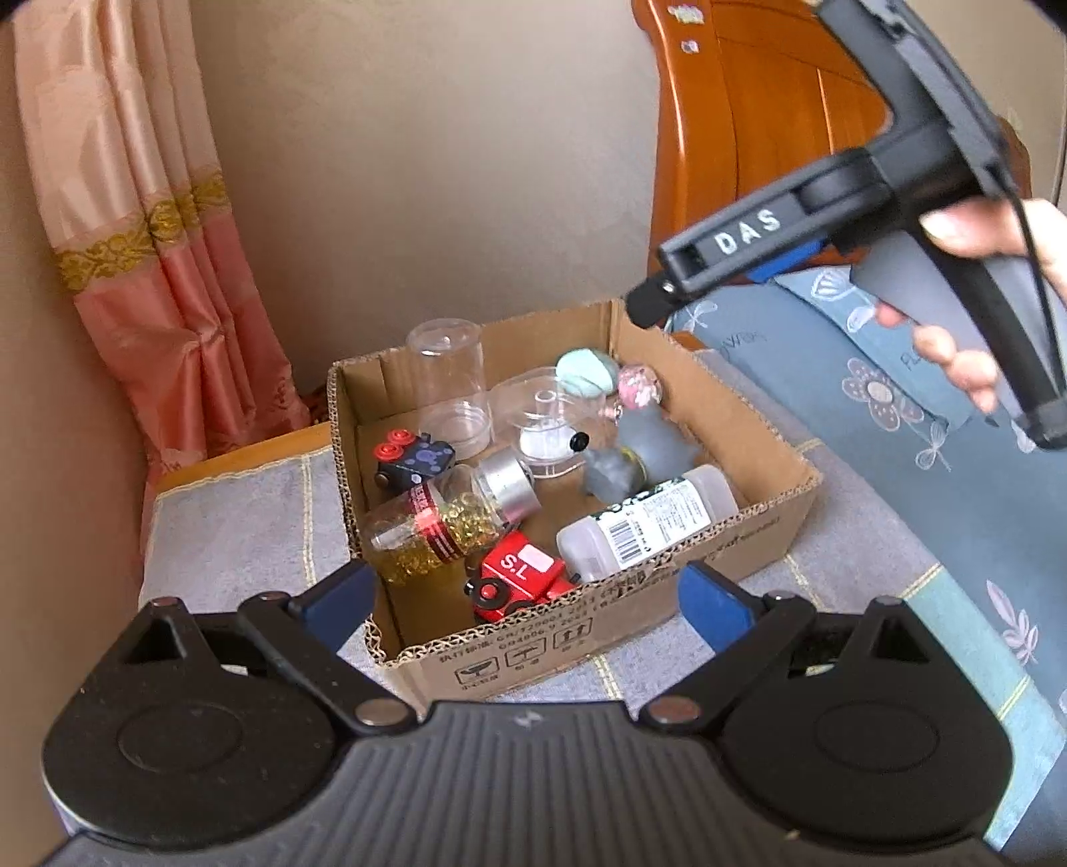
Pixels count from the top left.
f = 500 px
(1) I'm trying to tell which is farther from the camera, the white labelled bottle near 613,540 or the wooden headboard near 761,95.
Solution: The more distant is the wooden headboard.
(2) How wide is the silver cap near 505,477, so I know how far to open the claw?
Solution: 0.9in or so.
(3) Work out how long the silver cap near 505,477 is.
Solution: Roughly 1.5in.
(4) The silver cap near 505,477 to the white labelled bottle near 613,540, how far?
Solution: approx 2.6in
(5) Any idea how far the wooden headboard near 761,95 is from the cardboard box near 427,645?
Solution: Estimated: 37.3in.
